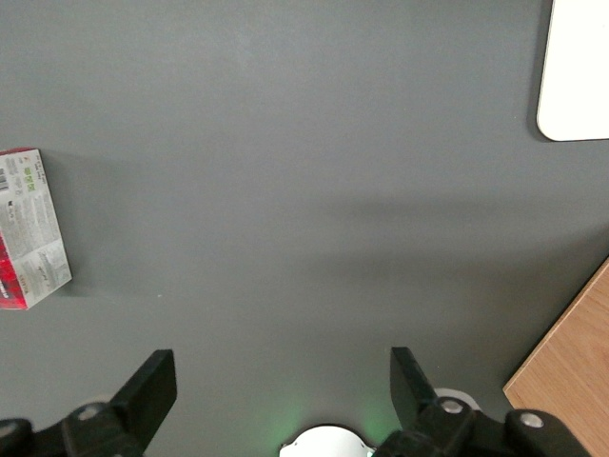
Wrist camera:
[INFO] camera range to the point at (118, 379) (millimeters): 675
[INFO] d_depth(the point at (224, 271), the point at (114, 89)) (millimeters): 84
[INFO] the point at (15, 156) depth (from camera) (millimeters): 501
